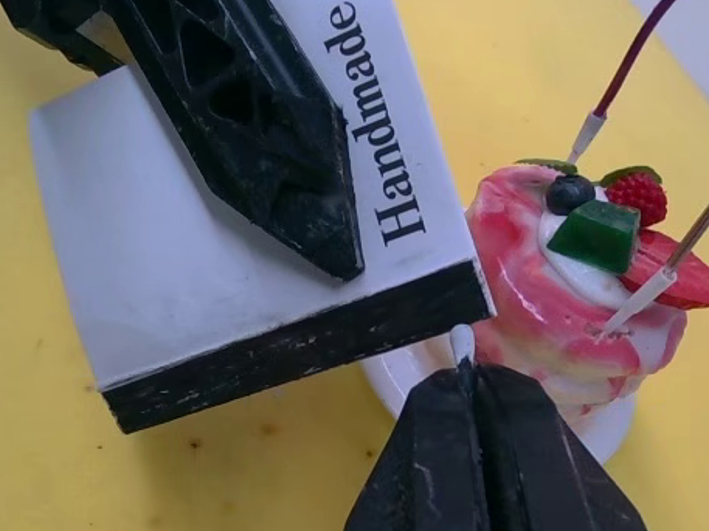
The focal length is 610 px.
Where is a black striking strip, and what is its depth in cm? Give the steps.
Position in the image: (374, 325)
Edges: (115, 414), (480, 288)
Size in the image = √((480 − 115)² + (414 − 288)²) = 386 px
Real size ≈ 8.0 cm
Distance from the camera = focal length × real size ÷ size in the image = 610 × 8.0 ÷ 386 = 12.6 cm
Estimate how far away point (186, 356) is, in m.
0.119
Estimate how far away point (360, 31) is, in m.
0.118
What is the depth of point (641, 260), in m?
0.181
